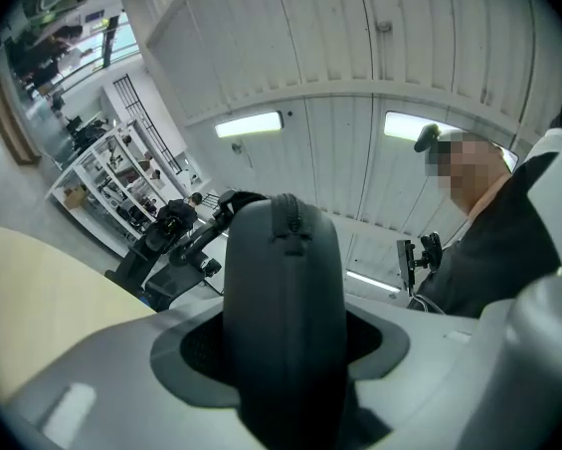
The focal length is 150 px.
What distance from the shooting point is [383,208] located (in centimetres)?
192.0

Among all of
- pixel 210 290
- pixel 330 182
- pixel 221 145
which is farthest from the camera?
pixel 210 290

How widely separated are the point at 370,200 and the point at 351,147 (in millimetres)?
825

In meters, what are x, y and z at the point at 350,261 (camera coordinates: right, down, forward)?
(1.728, 0.911, 3.494)

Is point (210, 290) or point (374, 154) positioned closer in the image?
point (374, 154)

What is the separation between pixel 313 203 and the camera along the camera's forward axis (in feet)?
8.86

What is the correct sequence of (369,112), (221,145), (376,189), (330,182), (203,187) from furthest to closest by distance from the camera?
(203,187)
(221,145)
(330,182)
(376,189)
(369,112)

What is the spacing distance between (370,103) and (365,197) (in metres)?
1.24

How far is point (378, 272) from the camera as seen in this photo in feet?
10.39

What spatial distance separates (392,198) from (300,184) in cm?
143.1

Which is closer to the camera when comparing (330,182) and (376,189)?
(376,189)

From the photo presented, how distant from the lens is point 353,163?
5.573ft

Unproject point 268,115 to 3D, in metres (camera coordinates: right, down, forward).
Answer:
(-0.139, -1.166, 1.388)

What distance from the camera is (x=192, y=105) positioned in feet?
7.05

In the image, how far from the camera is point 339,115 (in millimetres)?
1346

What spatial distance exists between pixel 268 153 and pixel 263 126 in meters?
0.81

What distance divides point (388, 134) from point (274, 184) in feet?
7.18

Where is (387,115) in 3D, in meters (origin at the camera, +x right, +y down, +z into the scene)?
(0.816, -0.831, 0.847)

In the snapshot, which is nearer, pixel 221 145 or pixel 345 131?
pixel 345 131

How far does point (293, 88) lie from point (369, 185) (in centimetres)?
148.9

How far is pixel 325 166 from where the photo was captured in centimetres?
196.8

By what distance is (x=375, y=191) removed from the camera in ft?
5.92

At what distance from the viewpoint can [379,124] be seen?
1184 millimetres
